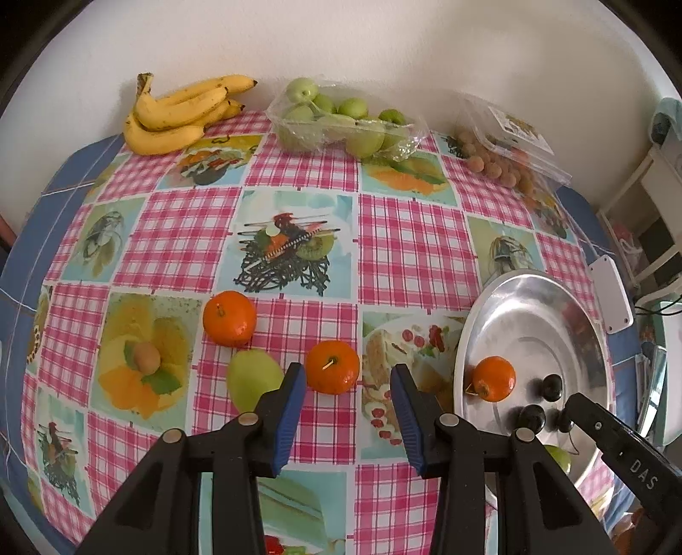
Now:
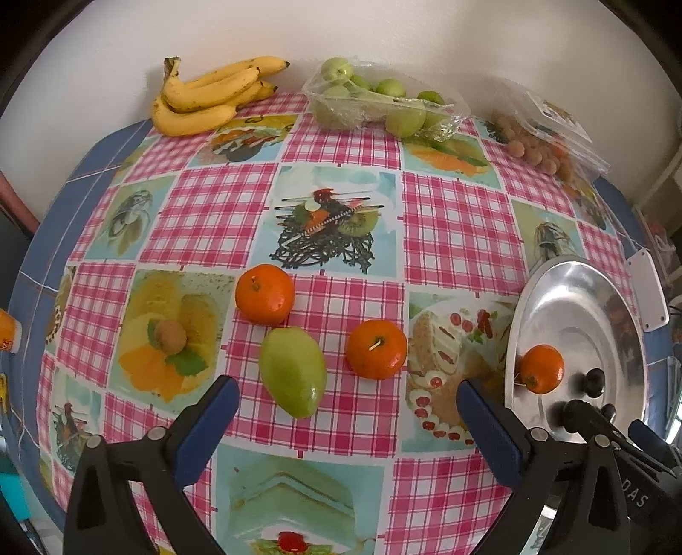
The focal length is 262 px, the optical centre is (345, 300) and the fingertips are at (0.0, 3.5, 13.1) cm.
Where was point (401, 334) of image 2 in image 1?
[353, 353]
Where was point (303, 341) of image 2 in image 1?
[264, 363]
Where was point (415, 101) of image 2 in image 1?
[375, 123]
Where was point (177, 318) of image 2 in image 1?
[151, 340]
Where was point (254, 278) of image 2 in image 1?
[219, 305]
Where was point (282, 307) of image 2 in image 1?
[245, 331]
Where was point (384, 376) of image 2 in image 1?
[340, 391]
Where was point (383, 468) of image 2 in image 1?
[346, 474]
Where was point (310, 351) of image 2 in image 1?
[270, 371]
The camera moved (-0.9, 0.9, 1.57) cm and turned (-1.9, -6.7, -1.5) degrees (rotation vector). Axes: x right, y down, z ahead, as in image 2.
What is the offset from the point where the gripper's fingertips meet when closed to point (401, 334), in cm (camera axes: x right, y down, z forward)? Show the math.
In image 1: (353, 353)
Lens distortion: small
Without the rotation = (353, 353) rotated by (1.9, 6.7, 1.5) degrees = (382, 345)
Parallax in x = 382 - 401 = -19 px
Pixels from centre = 382 - 345 = 37 px
Depth = (focal length · move right - pixels from centre · move ahead) / parallax = (262 · (-0.9) - 37 · 1.57) / (-19) = (-235.8 - 58.09) / (-19) = -293.89 / (-19) = 15.5 cm
Right of the camera = (x - centre x) · depth / focal length = (401 - 345) · 15.5 / 262 = 3.3 cm
Down from the camera = (y - centre y) · depth / focal length = (334 - 300) · 15.5 / 262 = 2.0 cm
From the fingertips = (right, down, depth) - fingertips = (3.3, 2.0, 15.5) - (0.0, 3.5, 13.1) = (3.3, -1.5, 2.4) cm
Between the fingers? no
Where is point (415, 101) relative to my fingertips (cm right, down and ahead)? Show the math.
In image 1: (375, 123)
Lens distortion: too large to triangulate
Estimated depth ≈ 20.8 cm
Right of the camera ≈ 7.3 cm
Down from the camera ≈ -20.6 cm
From the fingertips = (right, down, depth) - fingertips = (7.3, -20.6, 20.8) - (0.0, 3.5, 13.1) = (7.3, -24.1, 7.7) cm
Between the fingers? no
